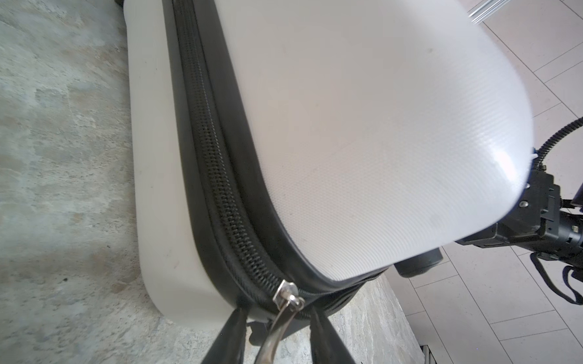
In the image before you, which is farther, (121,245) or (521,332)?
(521,332)

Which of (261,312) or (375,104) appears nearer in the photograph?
(375,104)

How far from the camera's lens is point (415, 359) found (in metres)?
0.50

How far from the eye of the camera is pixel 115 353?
0.372 feet

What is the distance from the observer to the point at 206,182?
8.8 cm

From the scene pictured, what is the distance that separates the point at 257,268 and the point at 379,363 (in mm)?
403

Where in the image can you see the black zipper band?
(212, 155)

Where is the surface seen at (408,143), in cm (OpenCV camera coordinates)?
(3.2, -1.0, 6.5)

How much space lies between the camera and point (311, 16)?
3.12 inches

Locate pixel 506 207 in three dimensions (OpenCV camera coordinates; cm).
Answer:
(6.3, 0.7, 6.9)

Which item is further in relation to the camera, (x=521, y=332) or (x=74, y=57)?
(x=521, y=332)

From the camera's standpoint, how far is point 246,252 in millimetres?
83

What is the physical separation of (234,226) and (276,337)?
43 mm

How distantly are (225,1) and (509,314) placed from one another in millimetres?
875

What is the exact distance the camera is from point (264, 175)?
8.5cm

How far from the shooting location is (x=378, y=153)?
6.6cm

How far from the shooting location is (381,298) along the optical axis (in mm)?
521

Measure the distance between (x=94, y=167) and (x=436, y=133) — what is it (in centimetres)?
20.5
